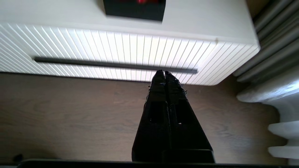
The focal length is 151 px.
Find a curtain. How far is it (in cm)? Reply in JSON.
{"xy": [275, 77], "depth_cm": 67.9}
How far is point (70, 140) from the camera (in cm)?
69.2
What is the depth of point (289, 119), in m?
0.775
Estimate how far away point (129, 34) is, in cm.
40.8
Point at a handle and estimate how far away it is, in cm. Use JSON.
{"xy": [114, 65], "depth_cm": 53.4}
